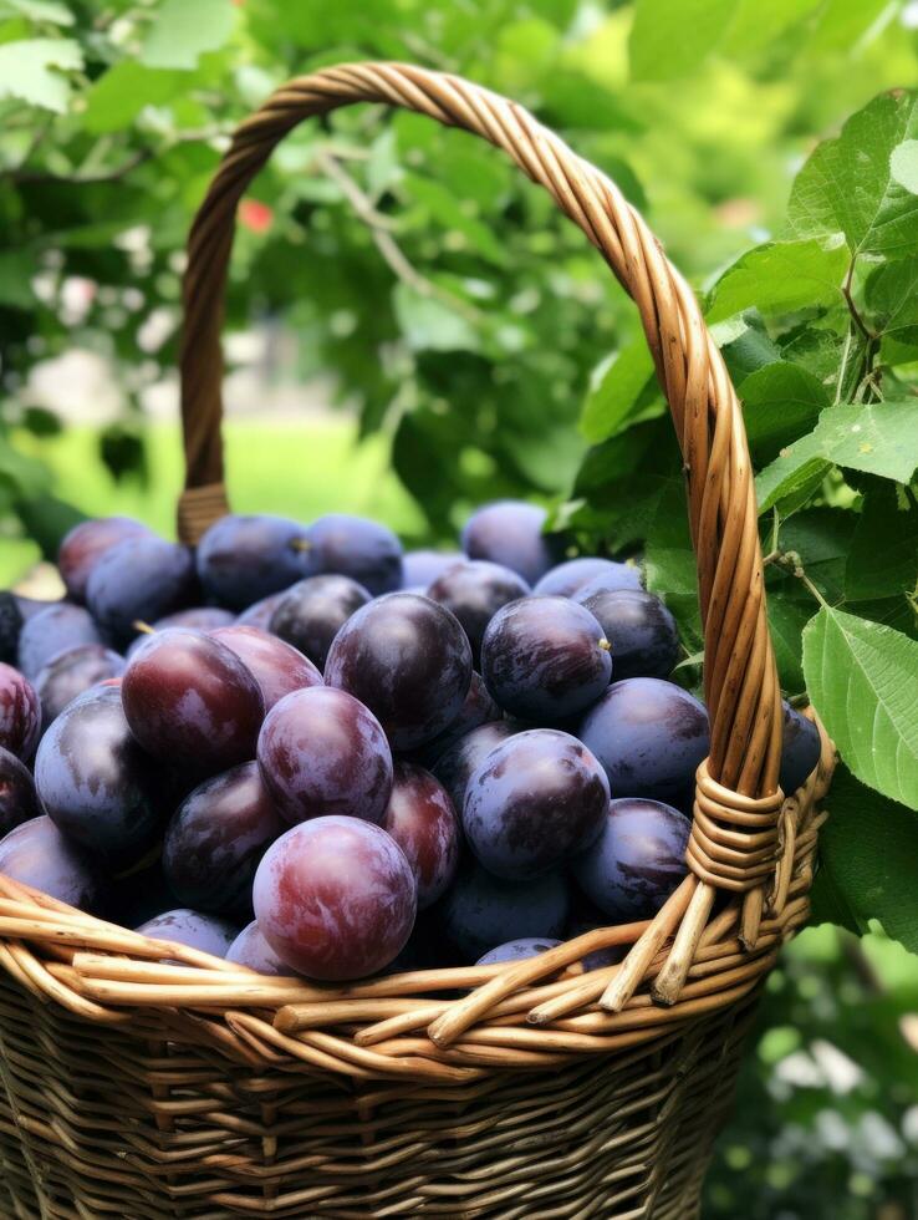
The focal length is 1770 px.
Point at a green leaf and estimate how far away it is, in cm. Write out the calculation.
Pixel: (780, 278)
Endpoints: (708, 299), (848, 258)
Span in pixels = sqrt((848 - 708)**2 + (299 - 258)**2) = 146 px
Real span ~ 4.7 cm
Distance from the camera = focal length * real span / span in pixels = 1770 * 4.7 / 146 = 57.0 cm
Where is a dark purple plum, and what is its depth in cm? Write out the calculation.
Pixel: (101, 781)
Endpoints: (74, 700), (129, 867)
Span in pixels = sqrt((129 - 74)**2 + (867 - 700)**2) = 176 px
Real span ~ 5.4 cm
Distance from the camera = focal length * real span / span in pixels = 1770 * 5.4 / 176 = 54.3 cm
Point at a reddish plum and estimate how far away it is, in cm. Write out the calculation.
Pixel: (336, 898)
Endpoints: (289, 830), (382, 969)
Span in pixels = sqrt((382 - 289)**2 + (969 - 830)**2) = 167 px
Real span ~ 4.6 cm
Distance from the camera = focal length * real span / span in pixels = 1770 * 4.6 / 167 = 48.8 cm
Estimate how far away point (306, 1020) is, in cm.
48.0
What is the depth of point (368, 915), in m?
0.485
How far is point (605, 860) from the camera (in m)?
0.536
